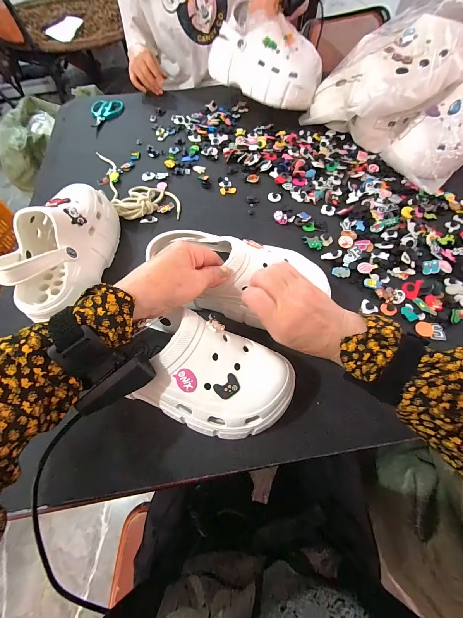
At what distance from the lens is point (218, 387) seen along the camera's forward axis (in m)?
0.269

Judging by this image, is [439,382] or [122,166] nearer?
[439,382]

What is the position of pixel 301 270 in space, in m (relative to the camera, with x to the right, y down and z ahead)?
(0.090, -0.050, 0.340)

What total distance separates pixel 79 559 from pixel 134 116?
4.657 feet

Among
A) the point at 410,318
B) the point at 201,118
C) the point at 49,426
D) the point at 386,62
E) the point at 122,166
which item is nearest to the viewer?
the point at 49,426

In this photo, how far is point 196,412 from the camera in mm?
278

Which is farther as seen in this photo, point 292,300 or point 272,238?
point 272,238

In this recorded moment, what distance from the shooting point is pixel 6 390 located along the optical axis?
0.645 feet

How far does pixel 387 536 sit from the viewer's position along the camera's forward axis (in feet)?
2.038

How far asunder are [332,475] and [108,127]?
972mm

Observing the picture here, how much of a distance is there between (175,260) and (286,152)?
49.3 cm

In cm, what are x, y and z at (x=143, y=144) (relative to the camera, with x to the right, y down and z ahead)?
(-21.8, -41.0, 65.8)

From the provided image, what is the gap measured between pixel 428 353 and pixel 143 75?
3.139 feet

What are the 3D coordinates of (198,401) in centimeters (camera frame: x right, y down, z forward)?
(-3.4, 9.5, 27.2)

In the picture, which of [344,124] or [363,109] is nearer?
[363,109]

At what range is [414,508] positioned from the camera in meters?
0.598

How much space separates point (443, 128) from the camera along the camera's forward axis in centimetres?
50.2

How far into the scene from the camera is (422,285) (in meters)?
0.411

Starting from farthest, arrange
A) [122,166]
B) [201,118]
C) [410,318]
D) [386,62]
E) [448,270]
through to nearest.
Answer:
[201,118]
[122,166]
[386,62]
[448,270]
[410,318]

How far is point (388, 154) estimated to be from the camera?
0.555 metres

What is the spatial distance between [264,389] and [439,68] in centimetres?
65.0

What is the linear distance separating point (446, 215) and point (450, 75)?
0.857 ft

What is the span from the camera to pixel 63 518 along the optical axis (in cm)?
94.8
